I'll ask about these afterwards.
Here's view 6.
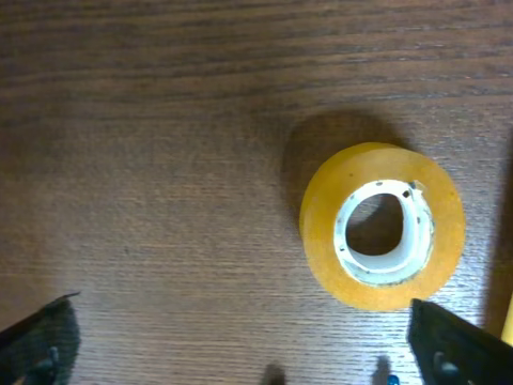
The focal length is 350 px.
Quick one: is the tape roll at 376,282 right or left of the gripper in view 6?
right

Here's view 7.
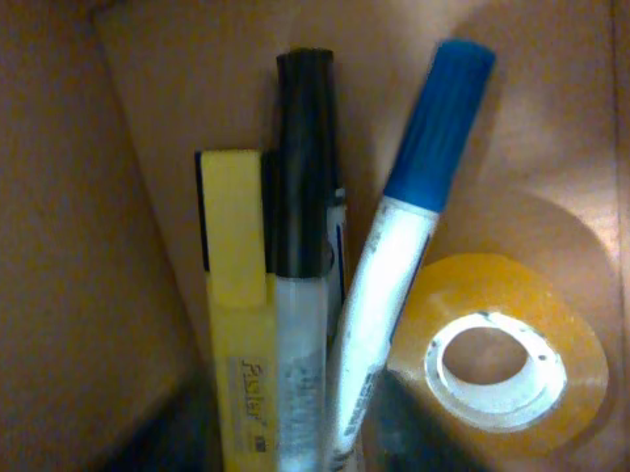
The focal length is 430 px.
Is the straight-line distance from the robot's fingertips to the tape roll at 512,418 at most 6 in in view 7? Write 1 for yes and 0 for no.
1

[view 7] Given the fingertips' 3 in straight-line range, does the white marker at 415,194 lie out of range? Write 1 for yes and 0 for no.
0

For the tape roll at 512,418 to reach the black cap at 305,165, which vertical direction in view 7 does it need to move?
up

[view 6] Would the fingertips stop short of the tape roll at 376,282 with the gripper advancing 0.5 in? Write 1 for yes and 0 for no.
1

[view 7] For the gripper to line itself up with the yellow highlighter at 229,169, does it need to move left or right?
left

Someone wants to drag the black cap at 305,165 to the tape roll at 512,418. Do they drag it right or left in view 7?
right

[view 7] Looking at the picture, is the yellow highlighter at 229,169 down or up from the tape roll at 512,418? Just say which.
up

